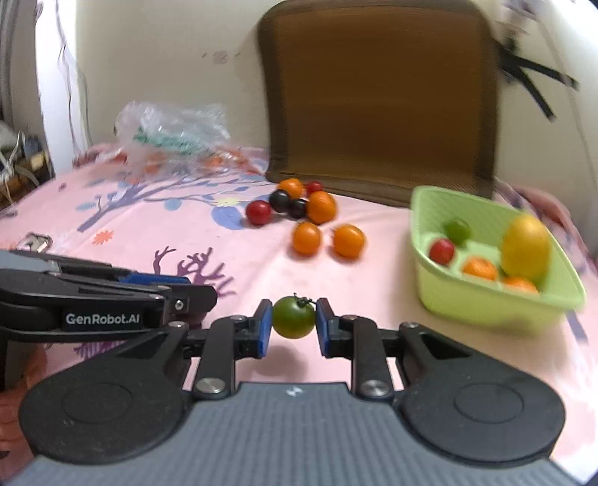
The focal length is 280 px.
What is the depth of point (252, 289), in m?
0.220
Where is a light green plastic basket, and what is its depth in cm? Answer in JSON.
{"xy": [486, 303], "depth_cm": 16.2}
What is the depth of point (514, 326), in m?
0.165
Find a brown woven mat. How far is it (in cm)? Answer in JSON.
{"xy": [378, 97], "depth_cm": 36.7}
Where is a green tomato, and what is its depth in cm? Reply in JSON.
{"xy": [293, 317], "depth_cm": 13.3}
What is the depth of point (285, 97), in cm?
42.7
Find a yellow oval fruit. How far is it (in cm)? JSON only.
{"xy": [526, 245], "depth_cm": 19.2}
